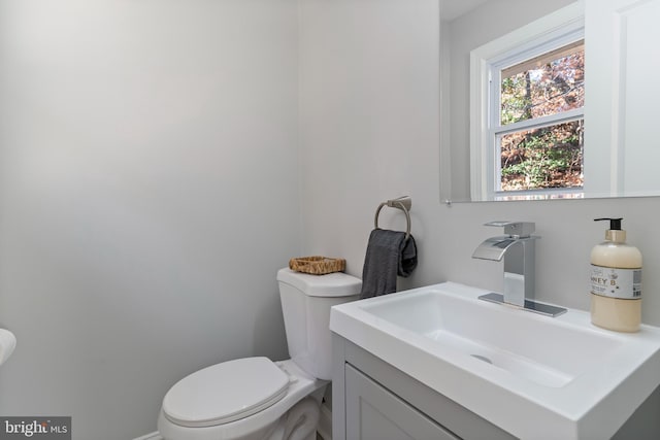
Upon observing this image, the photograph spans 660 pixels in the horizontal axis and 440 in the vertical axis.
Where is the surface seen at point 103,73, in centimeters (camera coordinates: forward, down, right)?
(129, -60, -93)

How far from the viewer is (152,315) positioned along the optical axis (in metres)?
1.39

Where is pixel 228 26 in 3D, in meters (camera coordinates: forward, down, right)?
(1.54, -0.95, -0.50)

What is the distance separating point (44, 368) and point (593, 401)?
1671mm

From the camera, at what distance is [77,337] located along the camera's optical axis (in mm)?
1254

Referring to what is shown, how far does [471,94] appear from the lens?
93cm

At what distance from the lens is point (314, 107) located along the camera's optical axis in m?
1.64

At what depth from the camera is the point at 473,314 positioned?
2.59 ft

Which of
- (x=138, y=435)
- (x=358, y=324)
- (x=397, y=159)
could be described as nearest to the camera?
(x=358, y=324)

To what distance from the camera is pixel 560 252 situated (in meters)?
0.72

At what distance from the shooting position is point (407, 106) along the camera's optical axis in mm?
1079

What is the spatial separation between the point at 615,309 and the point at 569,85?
1.61 ft

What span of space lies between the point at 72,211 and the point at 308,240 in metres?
1.03

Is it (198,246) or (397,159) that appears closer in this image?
(397,159)

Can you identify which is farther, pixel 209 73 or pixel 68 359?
pixel 209 73

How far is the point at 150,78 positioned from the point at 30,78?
0.40 meters

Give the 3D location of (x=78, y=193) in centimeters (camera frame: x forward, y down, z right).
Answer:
(126, -11, -100)

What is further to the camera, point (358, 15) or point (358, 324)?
point (358, 15)

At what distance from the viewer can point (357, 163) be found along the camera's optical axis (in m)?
1.33

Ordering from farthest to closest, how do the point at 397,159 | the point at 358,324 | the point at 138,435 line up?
the point at 138,435 > the point at 397,159 > the point at 358,324

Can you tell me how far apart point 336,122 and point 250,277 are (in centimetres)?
88

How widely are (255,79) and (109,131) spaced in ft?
2.33

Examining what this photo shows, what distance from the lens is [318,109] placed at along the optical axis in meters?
1.60
